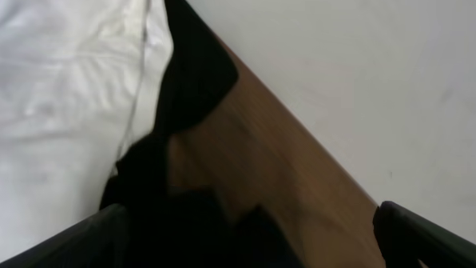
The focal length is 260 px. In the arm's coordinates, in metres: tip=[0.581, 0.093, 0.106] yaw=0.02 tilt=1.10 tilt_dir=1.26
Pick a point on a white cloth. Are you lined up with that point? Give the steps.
White cloth: at (85, 47)
Where the gripper would land if it went straight down: (164, 244)
Offset right in the picture: about -0.086 m
Offset up in the picture: about 0.123 m
Picture right, in the arm's axes = (cos(yaw), sin(yaw)) = (cos(0.02), sin(0.02)) = (1.000, 0.020)
Picture up, in the arm's axes = (-sin(yaw), cos(yaw)) = (-0.020, 1.000)
Move = offset right * picture right + offset up * picture up = -0.086 * (1.000, 0.020) + 0.123 * (-0.020, 1.000) = (-0.088, 0.121) m
Goal = tip + move = (0.581, 0.093) + (-0.088, 0.121) = (0.493, 0.214) m
Length of the move = sqrt((-0.088)^2 + 0.121^2) = 0.150 m
Lined up (within 0.02 m)? 0.150 >= 0.02, so no
